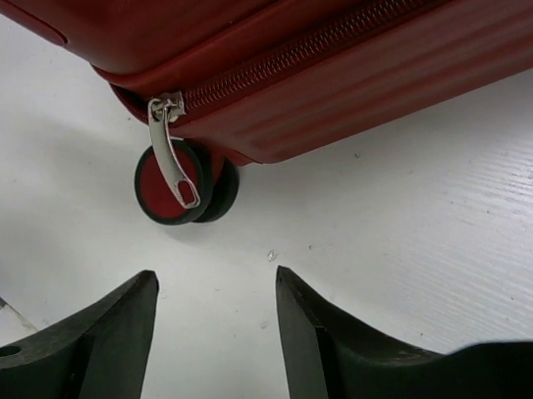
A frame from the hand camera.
Query: To crop away whatever lies beyond the wheel @ (159, 204), on the side opposite the luggage @ (263, 74), which edge of the image would you trim, left or right?
Result: left
Query: In image coordinates where x increases rightward, what sign, negative or positive, does the horizontal displacement from the wheel @ (159, 204) to the luggage @ (263, 74) have?
Result: positive
Query: If a second camera were placed far out along the first camera's view direction, facing back at it, which object would it see as closer, the luggage @ (263, 74) or the wheel @ (159, 204)?
Result: the wheel
